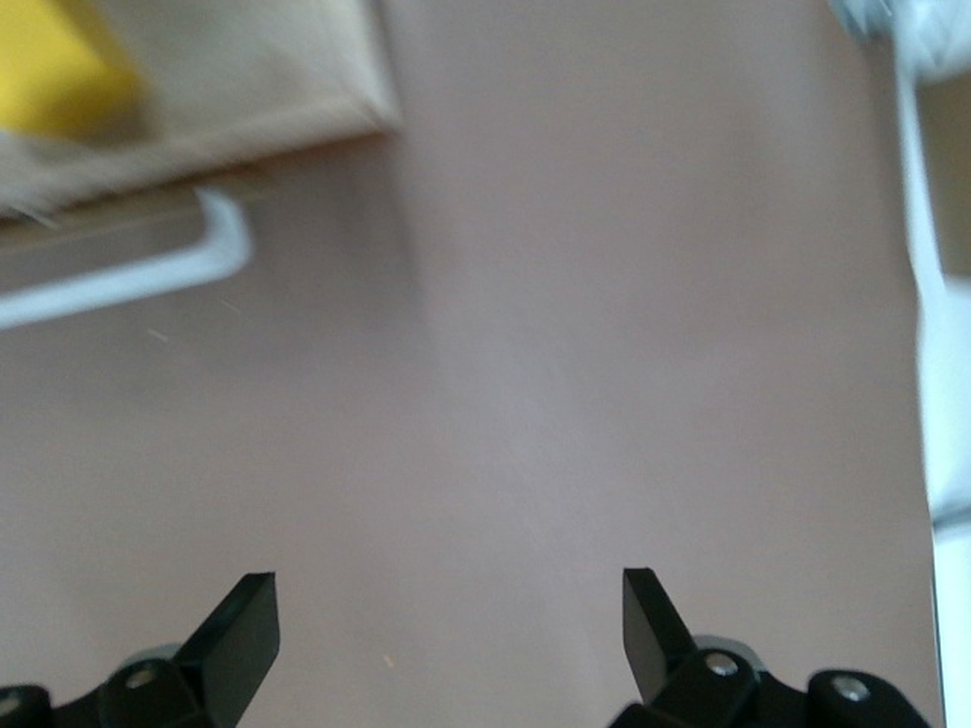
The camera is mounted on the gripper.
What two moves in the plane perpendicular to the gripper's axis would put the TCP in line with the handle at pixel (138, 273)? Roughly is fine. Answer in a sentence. To center the handle at pixel (138, 273) on the tool axis, the gripper moves 22 cm to the left and 9 cm up.
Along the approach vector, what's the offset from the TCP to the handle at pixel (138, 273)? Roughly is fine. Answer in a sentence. To be level with the handle at pixel (138, 273), the gripper must still advance 24 cm.
